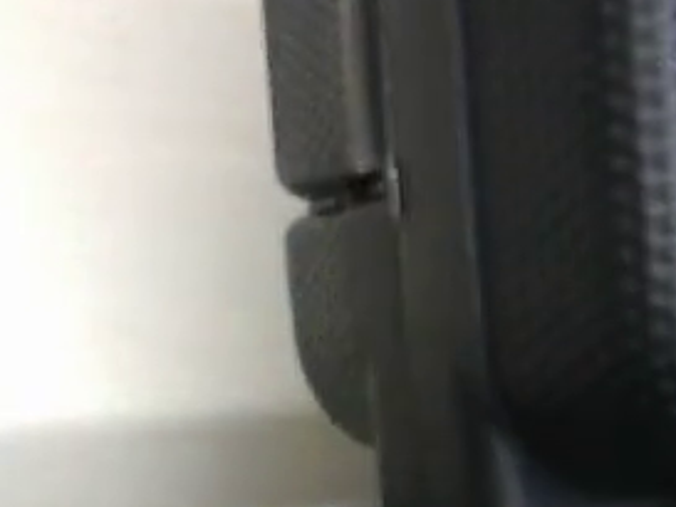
**Question:** Estimate the camera's range to pixel (28,283). Give it in meters.
**Answer:** 0.207

**Question:** Estimate the distance from the camera to pixel (476,179). Give it in meters.
**Answer:** 0.105

**Question:** Estimate depth: pixel (667,38). Give it in meters.
**Answer:** 0.097

**Question:** How far away from the viewer does pixel (598,471) sit (meters)?
**Answer:** 0.102

